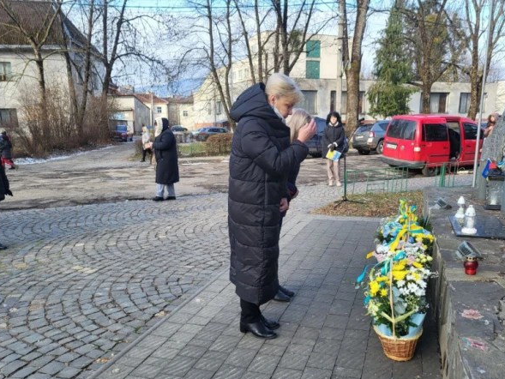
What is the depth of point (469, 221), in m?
4.18
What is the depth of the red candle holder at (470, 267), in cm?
316.6
